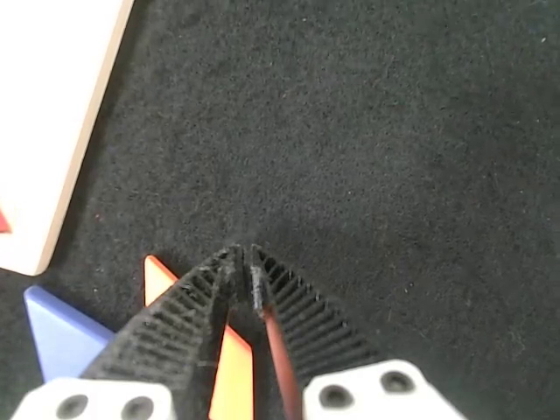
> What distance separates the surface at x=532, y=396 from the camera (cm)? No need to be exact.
15 cm
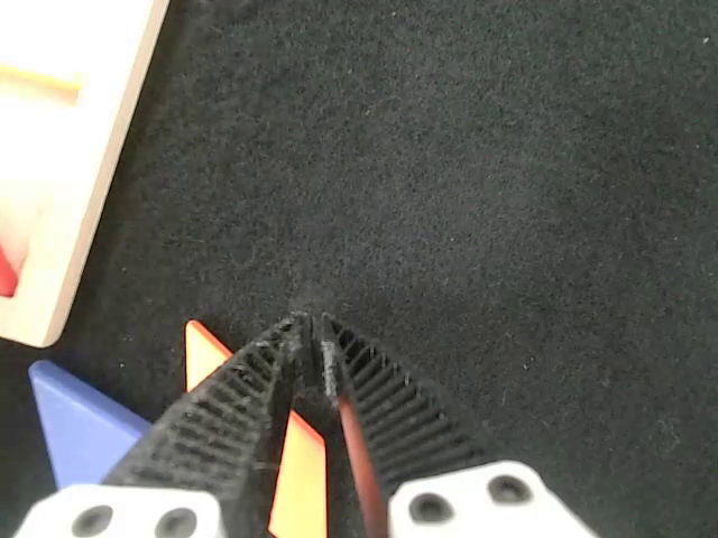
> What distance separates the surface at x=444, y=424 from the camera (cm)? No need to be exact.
9 cm
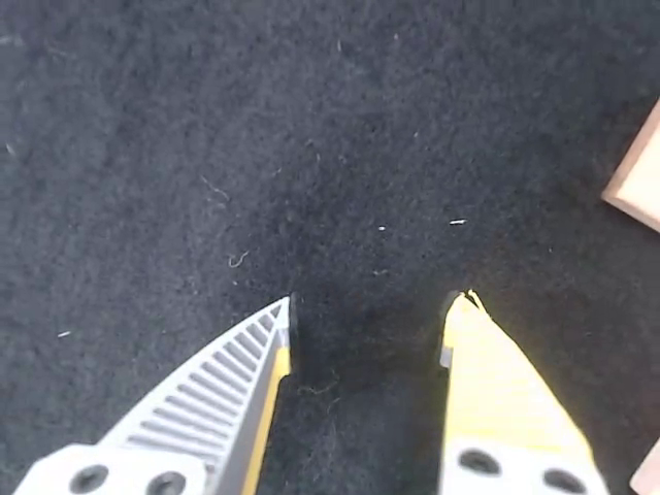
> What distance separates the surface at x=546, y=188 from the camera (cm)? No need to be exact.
13 cm
